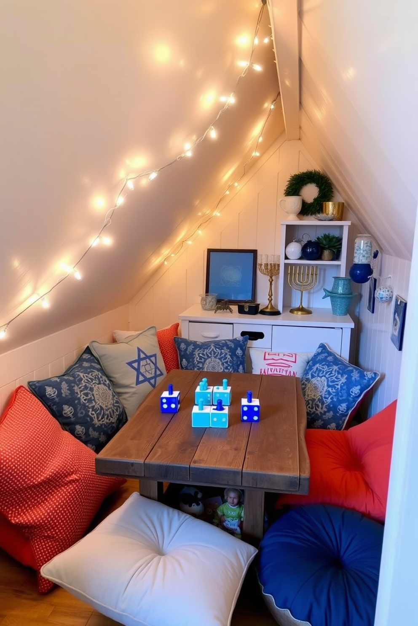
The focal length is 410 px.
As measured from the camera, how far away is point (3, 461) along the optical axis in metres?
1.44

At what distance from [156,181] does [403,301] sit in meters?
1.18

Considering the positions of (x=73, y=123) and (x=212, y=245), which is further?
(x=212, y=245)

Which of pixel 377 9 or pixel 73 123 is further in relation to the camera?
pixel 73 123

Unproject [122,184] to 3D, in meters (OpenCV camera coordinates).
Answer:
(-0.33, -0.49, 1.53)

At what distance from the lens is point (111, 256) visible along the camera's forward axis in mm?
2080

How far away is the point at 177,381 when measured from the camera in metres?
2.03

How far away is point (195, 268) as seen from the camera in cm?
321

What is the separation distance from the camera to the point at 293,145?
2.94 m

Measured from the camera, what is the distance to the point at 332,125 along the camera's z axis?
1.73 meters

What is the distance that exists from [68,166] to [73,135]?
0.35 ft

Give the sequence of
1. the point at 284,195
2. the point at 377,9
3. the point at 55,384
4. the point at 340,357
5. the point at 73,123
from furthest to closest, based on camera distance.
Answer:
the point at 284,195
the point at 340,357
the point at 55,384
the point at 73,123
the point at 377,9

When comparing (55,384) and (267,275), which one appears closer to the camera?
(55,384)

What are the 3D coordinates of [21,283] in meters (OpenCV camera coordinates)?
(-0.69, -0.11, 1.50)

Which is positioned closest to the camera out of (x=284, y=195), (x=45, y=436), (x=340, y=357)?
(x=45, y=436)

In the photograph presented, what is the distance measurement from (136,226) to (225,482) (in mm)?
1302

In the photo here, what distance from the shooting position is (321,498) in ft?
5.35

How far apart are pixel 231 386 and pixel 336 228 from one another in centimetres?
159

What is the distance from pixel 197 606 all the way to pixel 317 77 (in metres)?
1.82

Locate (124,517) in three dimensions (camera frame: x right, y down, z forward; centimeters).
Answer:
(-31, 74, 148)

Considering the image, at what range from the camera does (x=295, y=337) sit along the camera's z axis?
8.59 feet

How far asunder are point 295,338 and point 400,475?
1.94m

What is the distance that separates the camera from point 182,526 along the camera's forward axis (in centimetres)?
147
